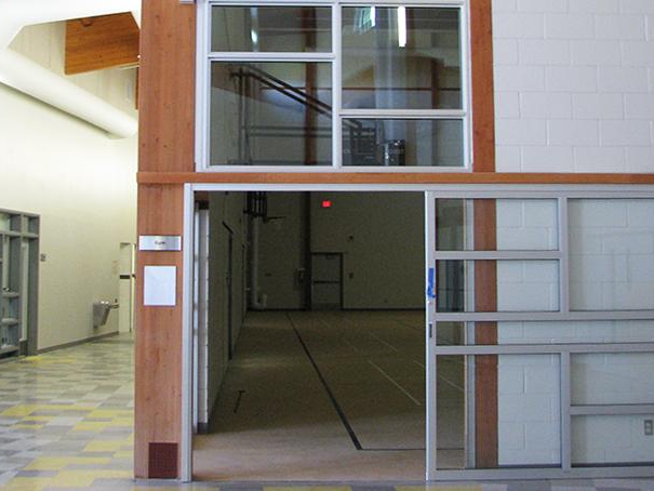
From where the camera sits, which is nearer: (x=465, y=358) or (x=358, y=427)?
(x=465, y=358)

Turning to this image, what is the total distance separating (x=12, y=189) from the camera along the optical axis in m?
12.4

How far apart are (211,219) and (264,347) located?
22.9 feet

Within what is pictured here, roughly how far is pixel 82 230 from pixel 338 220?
13166 mm

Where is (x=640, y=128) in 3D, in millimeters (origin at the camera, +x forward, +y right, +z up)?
(5619, 2229, 834)

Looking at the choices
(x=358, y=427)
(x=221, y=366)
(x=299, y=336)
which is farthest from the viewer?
(x=299, y=336)

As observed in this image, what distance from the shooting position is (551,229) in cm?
555

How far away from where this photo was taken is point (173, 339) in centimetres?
539

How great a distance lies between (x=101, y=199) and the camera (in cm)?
1607

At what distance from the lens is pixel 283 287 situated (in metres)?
27.1

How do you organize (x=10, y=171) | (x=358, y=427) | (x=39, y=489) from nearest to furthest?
(x=39, y=489)
(x=358, y=427)
(x=10, y=171)

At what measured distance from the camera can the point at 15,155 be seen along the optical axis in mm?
12483

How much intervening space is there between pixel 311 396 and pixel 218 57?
472 centimetres

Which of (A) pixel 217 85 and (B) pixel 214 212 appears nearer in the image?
(A) pixel 217 85

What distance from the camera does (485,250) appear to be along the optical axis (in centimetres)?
550

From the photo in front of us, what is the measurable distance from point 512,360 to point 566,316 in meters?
0.48

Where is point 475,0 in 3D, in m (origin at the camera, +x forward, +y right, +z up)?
(5.63, 1.05, 1.74)

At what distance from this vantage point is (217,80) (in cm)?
560

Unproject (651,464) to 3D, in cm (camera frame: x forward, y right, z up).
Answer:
(544, 223, -151)

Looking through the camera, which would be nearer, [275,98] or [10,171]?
[275,98]

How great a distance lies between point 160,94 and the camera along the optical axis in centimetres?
549

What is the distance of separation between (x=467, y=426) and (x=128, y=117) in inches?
472

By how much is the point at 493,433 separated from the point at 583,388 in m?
0.70
